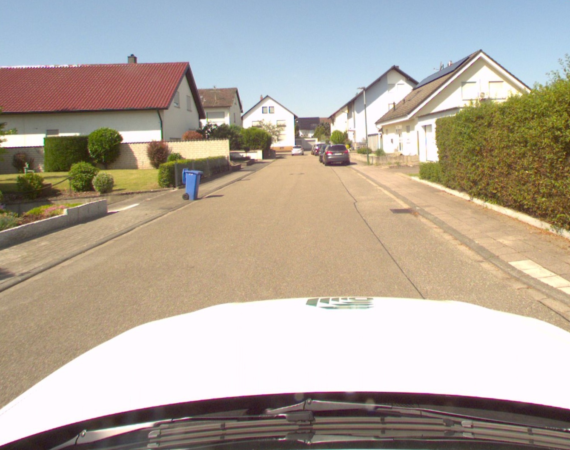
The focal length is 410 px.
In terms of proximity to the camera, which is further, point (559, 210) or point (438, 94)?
point (438, 94)

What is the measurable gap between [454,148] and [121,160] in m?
22.0

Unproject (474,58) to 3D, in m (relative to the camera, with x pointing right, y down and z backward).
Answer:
(13.29, -11.35, -26.10)

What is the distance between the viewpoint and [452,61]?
32.5m

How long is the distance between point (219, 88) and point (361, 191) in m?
54.2

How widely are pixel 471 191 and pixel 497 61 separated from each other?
22.6m

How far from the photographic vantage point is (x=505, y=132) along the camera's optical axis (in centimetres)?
668

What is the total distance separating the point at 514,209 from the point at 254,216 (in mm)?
5218

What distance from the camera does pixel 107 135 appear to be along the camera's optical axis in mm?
25275

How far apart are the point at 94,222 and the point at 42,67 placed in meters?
30.1

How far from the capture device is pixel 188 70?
109 feet

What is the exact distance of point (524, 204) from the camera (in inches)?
265

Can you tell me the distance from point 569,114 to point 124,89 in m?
30.5

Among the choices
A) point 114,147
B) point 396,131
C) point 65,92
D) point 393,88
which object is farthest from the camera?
point 393,88

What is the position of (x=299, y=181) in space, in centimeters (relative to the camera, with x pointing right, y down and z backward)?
(61, -177, -1688)

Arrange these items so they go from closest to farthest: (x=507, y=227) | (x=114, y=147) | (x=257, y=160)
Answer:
(x=507, y=227) < (x=114, y=147) < (x=257, y=160)

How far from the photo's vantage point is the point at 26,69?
1296 inches

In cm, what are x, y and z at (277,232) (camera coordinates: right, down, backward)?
(-10, 10, -754)

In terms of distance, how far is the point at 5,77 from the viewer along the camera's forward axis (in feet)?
105

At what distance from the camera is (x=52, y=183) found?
18137mm

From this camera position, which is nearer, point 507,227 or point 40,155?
point 507,227

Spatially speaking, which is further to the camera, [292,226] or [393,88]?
[393,88]

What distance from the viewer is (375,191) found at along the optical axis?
1263 cm
